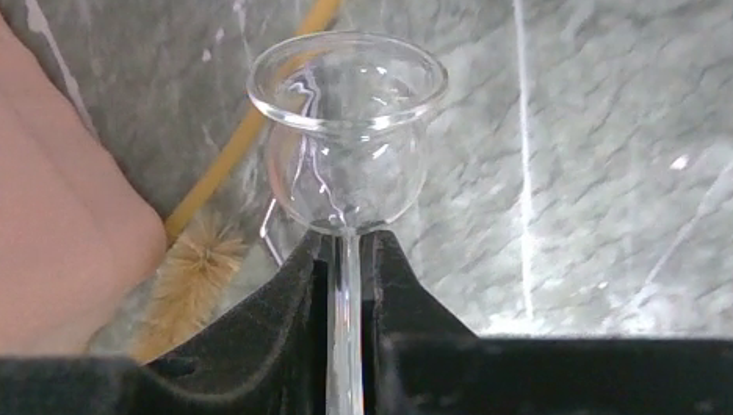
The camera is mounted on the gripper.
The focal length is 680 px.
- the spot at pixel (x=638, y=288) depth (meters): 0.226
- the spot at pixel (x=115, y=321) depth (meters): 0.317
- the spot at pixel (x=553, y=260) camera depth (meters): 0.235
- the spot at pixel (x=115, y=321) → the spot at pixel (x=553, y=260) length (meters): 0.201
- camera range to the spot at pixel (x=176, y=295) (meters): 0.275
